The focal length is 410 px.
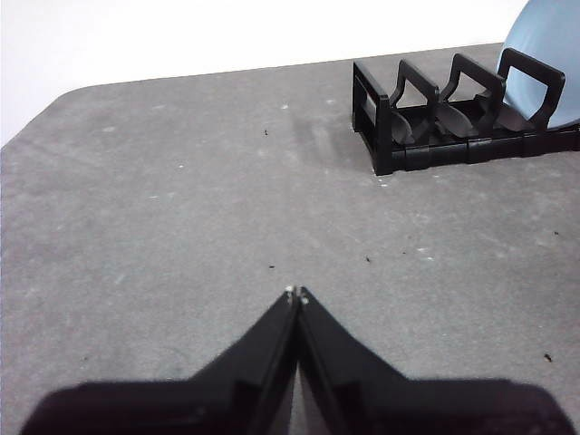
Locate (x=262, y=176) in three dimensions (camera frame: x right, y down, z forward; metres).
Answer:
(-0.036, -0.044, 0.425)

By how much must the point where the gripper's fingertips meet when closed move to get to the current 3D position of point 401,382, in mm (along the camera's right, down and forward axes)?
(14, -4, -76)

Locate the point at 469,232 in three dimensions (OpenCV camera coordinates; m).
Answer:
(0.137, 0.011, 0.328)

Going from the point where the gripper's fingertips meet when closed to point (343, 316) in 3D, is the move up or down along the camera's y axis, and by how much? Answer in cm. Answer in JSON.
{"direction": "down", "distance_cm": 3.8}

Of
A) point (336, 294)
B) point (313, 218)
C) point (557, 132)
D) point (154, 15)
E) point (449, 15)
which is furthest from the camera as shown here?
point (449, 15)

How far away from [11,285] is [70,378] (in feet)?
0.393

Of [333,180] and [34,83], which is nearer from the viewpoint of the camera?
[333,180]

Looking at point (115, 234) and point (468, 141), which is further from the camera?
point (468, 141)

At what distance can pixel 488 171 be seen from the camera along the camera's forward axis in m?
0.398

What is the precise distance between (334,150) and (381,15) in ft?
1.284

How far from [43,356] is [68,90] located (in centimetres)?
61.0

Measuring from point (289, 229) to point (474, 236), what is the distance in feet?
0.484

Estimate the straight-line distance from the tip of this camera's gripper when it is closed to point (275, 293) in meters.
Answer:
0.161

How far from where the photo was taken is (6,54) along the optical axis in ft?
2.243

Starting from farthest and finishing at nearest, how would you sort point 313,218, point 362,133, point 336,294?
point 362,133
point 313,218
point 336,294

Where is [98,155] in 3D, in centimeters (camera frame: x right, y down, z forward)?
(-23.6, -7.5, 49.3)

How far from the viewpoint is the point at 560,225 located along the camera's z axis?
326 millimetres

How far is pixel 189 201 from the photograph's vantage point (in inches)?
15.54

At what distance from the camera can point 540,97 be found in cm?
44.4

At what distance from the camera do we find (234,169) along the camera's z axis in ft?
1.444

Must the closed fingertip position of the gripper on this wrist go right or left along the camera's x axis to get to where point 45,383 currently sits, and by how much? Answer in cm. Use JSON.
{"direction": "left", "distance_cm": 15.0}

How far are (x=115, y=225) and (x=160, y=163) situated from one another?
0.113 metres

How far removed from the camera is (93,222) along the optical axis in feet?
1.246

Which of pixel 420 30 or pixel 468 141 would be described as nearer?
pixel 468 141

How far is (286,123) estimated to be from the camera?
52.7 centimetres

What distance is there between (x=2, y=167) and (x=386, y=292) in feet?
1.546

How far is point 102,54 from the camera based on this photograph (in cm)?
70.2
